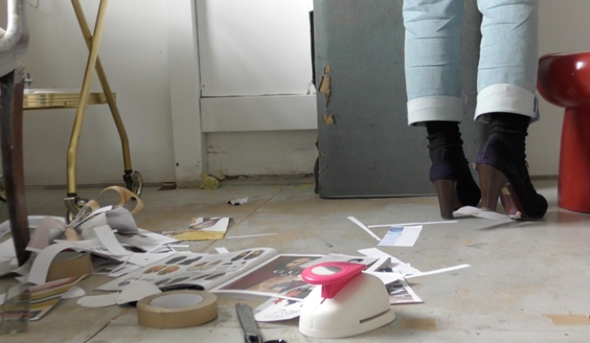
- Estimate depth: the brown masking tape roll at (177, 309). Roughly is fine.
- 1.38 m.
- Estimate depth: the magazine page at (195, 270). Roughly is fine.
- 1.60 m.
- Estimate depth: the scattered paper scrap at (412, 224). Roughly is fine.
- 1.95 m.
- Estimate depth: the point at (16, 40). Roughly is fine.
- 1.61 m.
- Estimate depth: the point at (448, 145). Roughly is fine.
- 1.91 m.
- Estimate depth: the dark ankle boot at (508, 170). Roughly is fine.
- 1.84 m.
